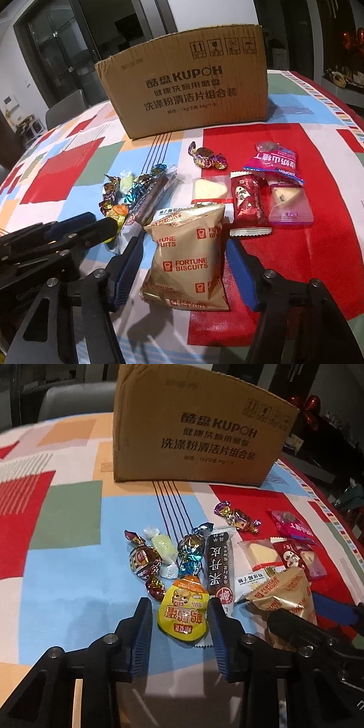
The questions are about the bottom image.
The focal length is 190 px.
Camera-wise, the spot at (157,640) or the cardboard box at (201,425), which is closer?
spot at (157,640)
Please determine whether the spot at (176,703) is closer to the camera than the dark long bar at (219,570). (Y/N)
Y
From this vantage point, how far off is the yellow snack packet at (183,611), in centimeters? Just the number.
12.2
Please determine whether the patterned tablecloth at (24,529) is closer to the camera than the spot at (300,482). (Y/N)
Y
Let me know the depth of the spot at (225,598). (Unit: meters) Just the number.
0.131
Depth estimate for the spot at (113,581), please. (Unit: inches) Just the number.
5.6
